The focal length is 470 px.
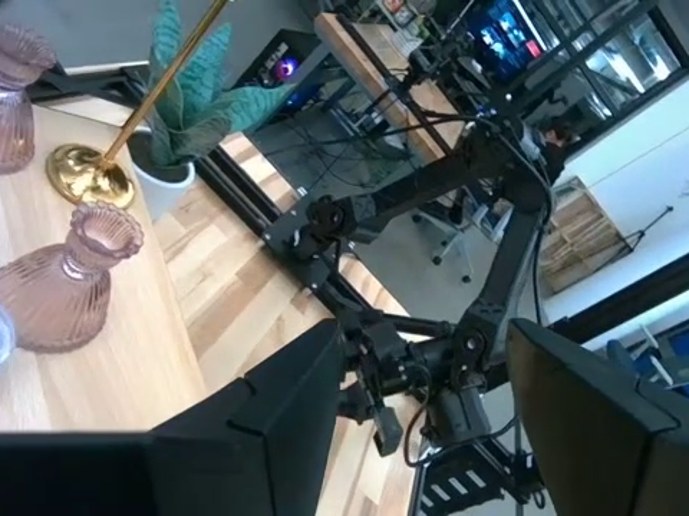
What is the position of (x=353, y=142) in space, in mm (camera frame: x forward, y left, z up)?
(3250, -70, 802)

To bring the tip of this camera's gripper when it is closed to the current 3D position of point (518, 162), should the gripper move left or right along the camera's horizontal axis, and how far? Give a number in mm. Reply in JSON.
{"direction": "right", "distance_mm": 190}

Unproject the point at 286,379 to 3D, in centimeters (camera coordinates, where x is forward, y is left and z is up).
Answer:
(7.5, 0.9, -1.9)

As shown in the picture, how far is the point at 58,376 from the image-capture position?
0.31 metres

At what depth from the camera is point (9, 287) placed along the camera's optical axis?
294 mm

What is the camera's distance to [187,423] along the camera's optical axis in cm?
6.3

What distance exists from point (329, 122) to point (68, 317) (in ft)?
10.04

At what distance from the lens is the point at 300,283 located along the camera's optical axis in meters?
0.78

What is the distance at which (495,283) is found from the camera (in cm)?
56.0

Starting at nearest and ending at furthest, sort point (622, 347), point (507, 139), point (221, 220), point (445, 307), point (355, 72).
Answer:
point (507, 139)
point (221, 220)
point (355, 72)
point (445, 307)
point (622, 347)

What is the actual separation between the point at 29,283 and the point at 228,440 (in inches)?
11.56

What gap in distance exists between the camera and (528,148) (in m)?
0.55

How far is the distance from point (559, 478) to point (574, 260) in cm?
548.6

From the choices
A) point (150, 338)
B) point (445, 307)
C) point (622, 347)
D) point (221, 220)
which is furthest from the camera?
point (622, 347)

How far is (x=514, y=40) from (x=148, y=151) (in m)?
3.41

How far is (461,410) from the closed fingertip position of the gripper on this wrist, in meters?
0.50

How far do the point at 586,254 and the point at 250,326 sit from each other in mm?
5061

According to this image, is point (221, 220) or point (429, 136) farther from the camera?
point (429, 136)

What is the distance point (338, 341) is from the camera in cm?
9.5

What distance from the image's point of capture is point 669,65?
392.4 cm

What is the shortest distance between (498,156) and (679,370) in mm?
4494

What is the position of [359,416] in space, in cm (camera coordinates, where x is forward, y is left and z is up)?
(54.8, -1.9, -18.7)

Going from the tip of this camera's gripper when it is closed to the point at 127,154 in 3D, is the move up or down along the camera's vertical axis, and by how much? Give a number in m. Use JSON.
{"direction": "up", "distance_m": 0.121}

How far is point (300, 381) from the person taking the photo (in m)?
0.07

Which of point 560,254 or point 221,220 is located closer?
point 221,220

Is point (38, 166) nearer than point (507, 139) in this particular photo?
Yes

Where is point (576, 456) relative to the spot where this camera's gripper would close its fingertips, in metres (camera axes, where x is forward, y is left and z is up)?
(-0.036, -0.018, -0.012)
